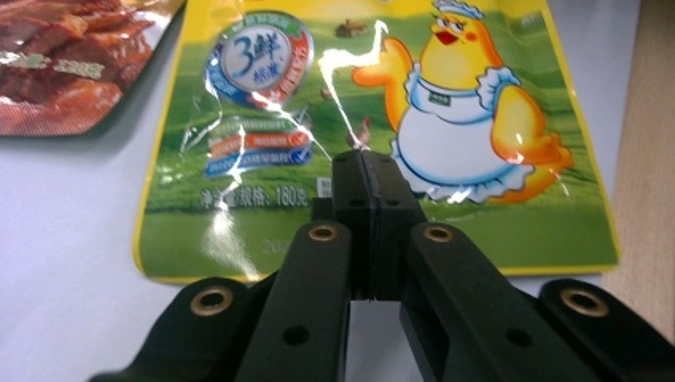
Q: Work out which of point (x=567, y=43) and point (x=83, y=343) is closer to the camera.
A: point (x=83, y=343)
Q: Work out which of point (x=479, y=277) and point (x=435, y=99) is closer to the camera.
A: point (x=479, y=277)
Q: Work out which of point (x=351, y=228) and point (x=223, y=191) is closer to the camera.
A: point (x=351, y=228)
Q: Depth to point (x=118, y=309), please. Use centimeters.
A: 10.4 cm
